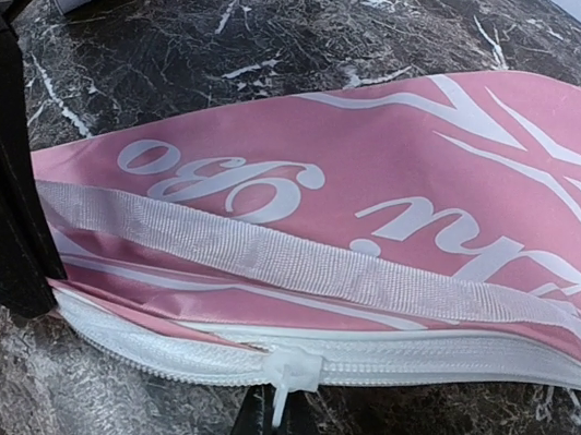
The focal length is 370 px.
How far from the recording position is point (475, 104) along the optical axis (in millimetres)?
217

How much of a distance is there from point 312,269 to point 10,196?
117mm

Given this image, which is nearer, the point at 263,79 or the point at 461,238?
the point at 461,238

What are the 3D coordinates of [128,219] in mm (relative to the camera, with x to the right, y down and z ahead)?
(-75, 1, 163)

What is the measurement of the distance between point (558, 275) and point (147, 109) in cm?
25.6

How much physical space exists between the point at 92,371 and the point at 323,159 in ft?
0.51

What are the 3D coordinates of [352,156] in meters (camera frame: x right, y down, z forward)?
(0.033, -0.032, 0.194)

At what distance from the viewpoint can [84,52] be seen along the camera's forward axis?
252 mm

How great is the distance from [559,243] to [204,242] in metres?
0.18

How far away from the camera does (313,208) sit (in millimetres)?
175

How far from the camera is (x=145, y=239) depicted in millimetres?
159

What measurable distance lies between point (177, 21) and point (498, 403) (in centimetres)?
33.4

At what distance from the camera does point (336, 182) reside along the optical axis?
18.5 cm

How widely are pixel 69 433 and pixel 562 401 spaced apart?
0.23 meters

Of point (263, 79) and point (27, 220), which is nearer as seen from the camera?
point (27, 220)

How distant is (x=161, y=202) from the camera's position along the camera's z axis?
0.17 metres

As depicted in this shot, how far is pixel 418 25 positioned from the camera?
26.6 cm

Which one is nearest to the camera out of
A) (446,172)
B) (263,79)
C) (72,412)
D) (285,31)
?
(72,412)

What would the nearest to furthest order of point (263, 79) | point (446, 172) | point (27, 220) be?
point (27, 220) → point (446, 172) → point (263, 79)

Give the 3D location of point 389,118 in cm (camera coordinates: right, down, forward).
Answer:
(5.8, -5.8, 20.8)

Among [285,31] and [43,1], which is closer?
[285,31]

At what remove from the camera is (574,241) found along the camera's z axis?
0.553ft

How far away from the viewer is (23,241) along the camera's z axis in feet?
0.28
